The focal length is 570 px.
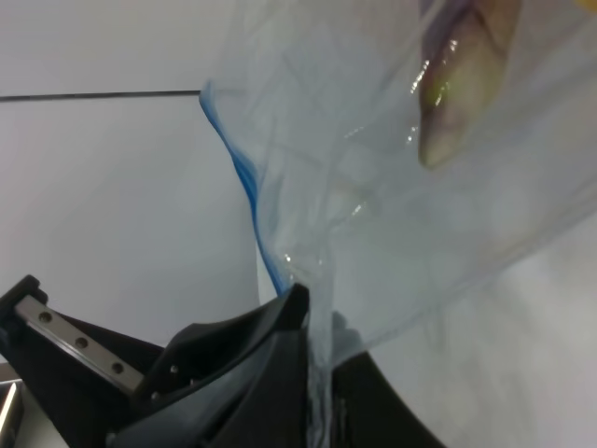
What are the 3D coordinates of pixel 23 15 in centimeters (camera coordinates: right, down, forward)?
(-26.1, -19.8, 54.1)

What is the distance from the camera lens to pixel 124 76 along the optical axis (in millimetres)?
593

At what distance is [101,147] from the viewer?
2.101 feet

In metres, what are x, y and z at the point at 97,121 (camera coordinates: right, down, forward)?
(-0.222, -0.113, 0.626)

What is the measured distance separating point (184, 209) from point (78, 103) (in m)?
0.169

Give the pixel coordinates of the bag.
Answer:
(392, 187)

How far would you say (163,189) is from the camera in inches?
26.70

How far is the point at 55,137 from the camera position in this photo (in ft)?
2.060

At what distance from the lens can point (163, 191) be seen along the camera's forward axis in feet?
2.230

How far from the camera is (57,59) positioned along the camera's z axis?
57.1 cm

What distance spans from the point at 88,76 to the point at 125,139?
8.1 centimetres

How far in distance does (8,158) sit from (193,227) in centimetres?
21.8

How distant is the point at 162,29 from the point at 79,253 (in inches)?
11.67

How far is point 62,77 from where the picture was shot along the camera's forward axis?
582 mm

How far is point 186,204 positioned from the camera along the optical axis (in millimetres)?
697
